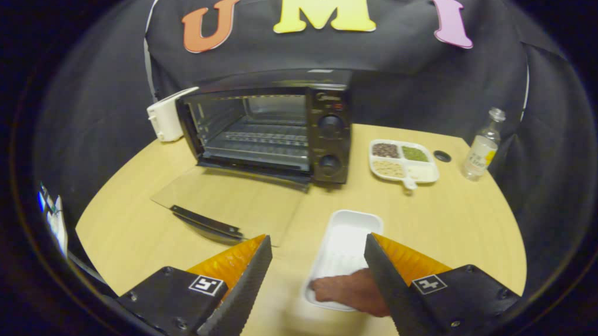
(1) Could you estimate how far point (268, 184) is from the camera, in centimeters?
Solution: 36.9 centimeters
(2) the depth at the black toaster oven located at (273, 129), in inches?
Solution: 19.0 inches
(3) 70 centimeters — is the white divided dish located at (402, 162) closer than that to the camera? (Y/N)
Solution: Y
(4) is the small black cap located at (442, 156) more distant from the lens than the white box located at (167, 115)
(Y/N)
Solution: N
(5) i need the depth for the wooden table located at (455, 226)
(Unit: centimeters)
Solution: 22.4 centimeters
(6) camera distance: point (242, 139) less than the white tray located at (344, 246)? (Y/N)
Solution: N
